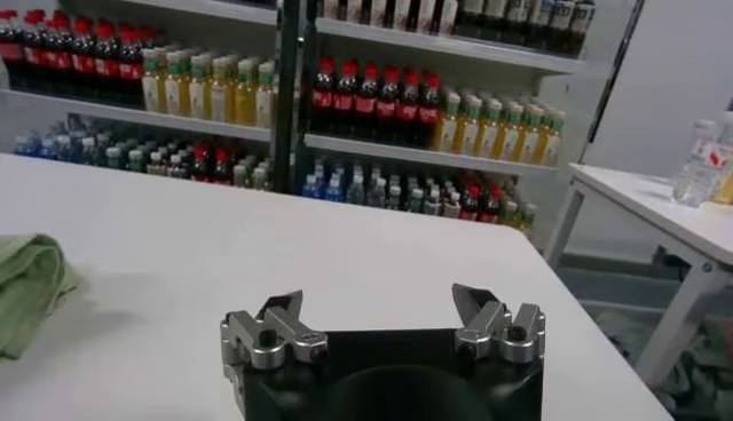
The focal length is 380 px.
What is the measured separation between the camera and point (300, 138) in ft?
3.956

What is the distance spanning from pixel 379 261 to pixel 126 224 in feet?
0.987

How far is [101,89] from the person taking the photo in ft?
3.972

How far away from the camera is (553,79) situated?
4.656ft

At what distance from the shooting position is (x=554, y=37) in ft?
3.922

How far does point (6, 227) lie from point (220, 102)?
2.963 ft

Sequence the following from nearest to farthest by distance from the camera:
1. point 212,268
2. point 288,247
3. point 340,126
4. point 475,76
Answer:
point 212,268, point 288,247, point 340,126, point 475,76

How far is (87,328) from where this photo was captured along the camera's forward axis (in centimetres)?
29.6

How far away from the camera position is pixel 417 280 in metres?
0.431

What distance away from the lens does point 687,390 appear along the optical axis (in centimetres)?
112.8

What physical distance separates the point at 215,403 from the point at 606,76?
4.284ft

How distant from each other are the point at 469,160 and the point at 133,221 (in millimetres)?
1031

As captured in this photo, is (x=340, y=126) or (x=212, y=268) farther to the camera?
(x=340, y=126)

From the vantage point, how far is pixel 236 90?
3.992ft

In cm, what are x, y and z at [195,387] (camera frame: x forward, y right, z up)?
(26.4, -12.3, -12.1)

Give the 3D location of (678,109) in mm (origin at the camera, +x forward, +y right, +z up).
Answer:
(1805, 1477, 507)

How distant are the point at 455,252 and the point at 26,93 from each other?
56.27 inches

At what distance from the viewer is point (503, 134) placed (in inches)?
49.73

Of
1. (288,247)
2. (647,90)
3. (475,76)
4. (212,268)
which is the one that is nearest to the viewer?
(212,268)

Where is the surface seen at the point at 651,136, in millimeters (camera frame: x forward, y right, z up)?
(1858, 1384, 387)

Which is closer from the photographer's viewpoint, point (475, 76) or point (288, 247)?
point (288, 247)

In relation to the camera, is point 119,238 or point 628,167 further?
point 628,167

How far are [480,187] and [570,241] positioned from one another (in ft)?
3.600
